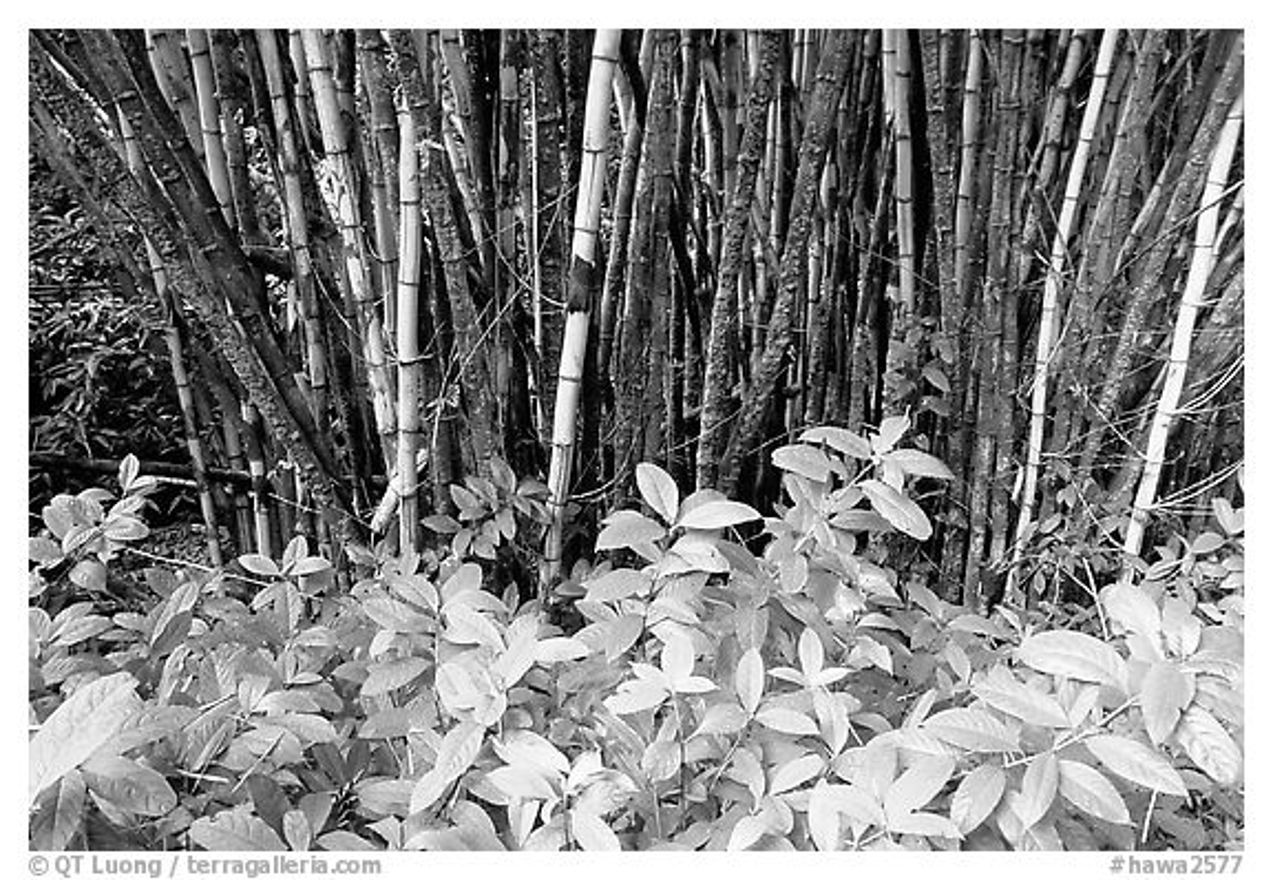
What's the distance from my viewpoint to the bamboo stalk at column 1055, row 295? A rough figure will do. Reply in plain English. Answer: That's 13 feet.
depth check: the spot at column 60, row 292 vs the spot at column 973, row 522, which is farther
Reply in plain English. Answer: The spot at column 60, row 292 is further away.
please estimate depth for the spot at column 440, row 489
A rough figure will do. Reply in plain English. Answer: Around 12 feet.
Can you tell how far the spot at column 498, row 368 is from the camera? A rough figure will do. Reply in plain English. Answer: That's 12 feet.
Estimate how far the spot at column 973, row 522 lies from the spot at column 440, row 489 in the physical scene. A rough figure will do. Reply in plain English. Answer: Roughly 6 feet in a straight line.
Between the bamboo stalk at column 1055, row 295 and the spot at column 60, row 292, what's the distance? A rough figure will do. Reply in plain English. Answer: Somewhere around 14 feet.
